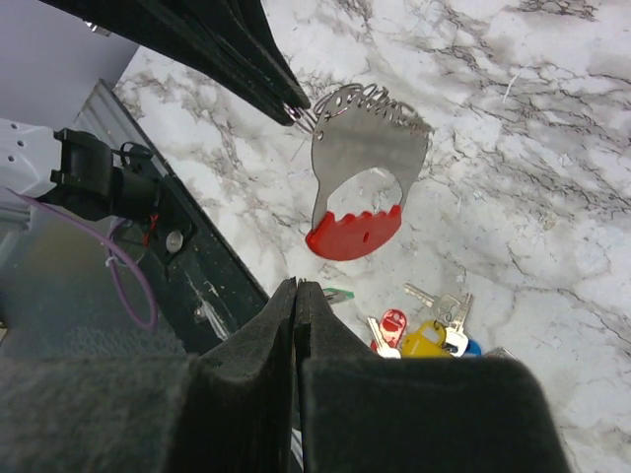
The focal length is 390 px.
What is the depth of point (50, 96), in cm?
64.0
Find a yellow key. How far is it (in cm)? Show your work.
Position in the image: (424, 344)
Edge pixels: (403, 339), (445, 339)
Span in the image = 445 − 403 = 42 px
Real span ≈ 3.5 cm
Depth = focal length × real span ÷ span in the image = 390 × 3.5 ÷ 42 = 32.5 cm
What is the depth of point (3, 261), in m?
0.741
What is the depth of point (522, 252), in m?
0.306
